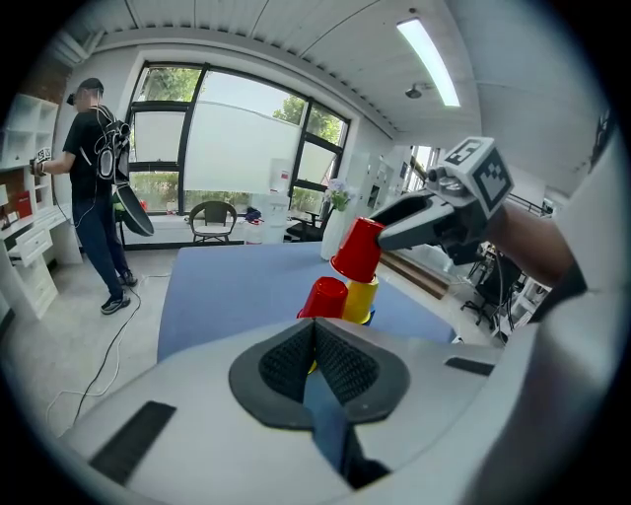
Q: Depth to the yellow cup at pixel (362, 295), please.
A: approximately 0.8 feet
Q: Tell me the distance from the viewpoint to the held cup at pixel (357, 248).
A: approximately 0.6 feet
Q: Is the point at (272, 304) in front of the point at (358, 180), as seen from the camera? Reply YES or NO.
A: YES
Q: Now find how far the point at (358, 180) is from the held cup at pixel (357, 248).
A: approximately 8.8 feet
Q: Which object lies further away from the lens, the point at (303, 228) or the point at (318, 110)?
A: the point at (318, 110)
